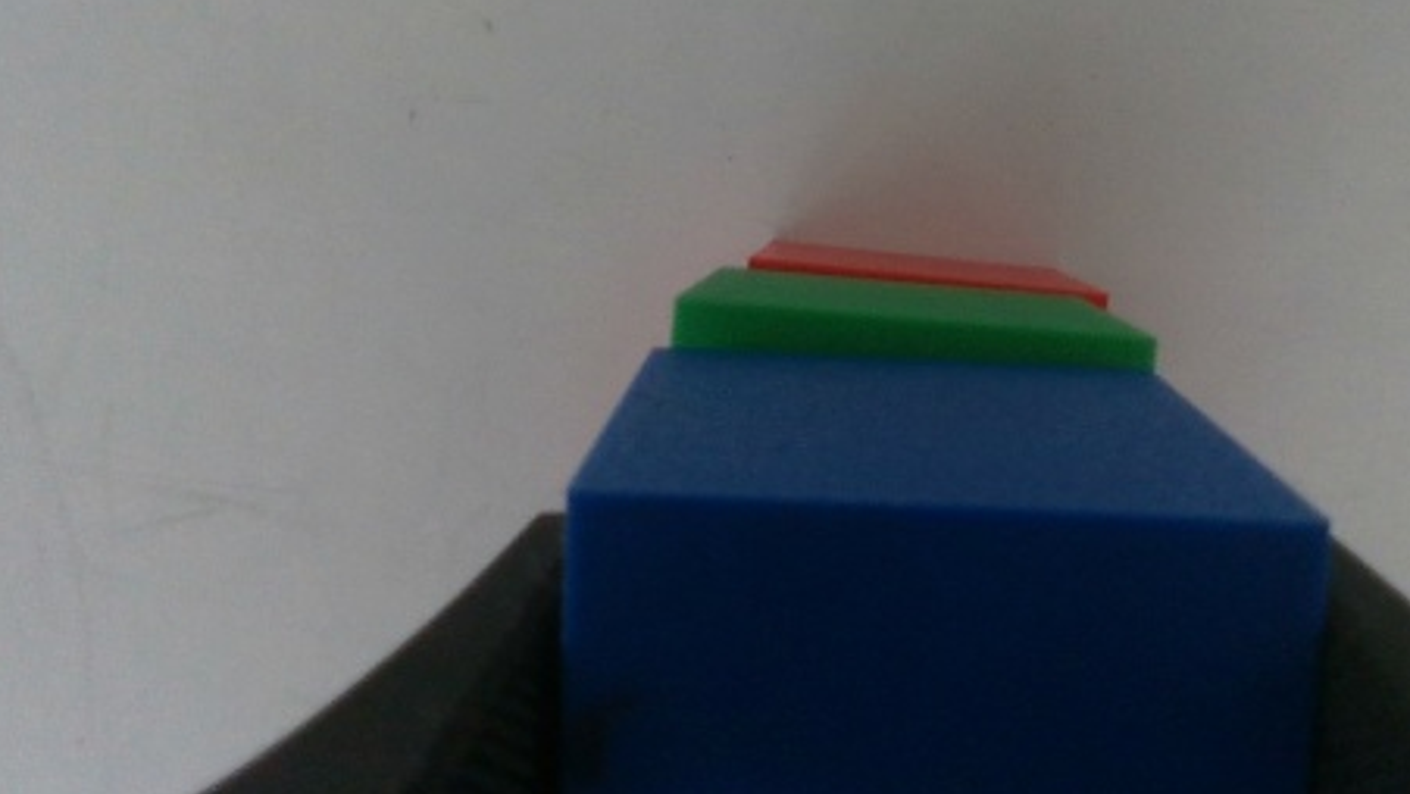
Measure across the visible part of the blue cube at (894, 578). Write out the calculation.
True span ≈ 5.4 cm
Edge pixels: (567, 578), (1327, 578)
Apparent span = 1327 - 567 = 760 px
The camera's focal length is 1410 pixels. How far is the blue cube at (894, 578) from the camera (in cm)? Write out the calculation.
Depth = focal length × true span / apparent span = 1410 × 5.4 / 760 = 10.0 cm
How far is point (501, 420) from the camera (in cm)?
24.1
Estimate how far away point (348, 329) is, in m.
0.241
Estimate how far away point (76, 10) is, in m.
0.240
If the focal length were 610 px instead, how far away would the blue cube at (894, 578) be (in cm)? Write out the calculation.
Depth = focal length × true span / apparent span = 610 × 5.4 / 760 = 4.3 cm
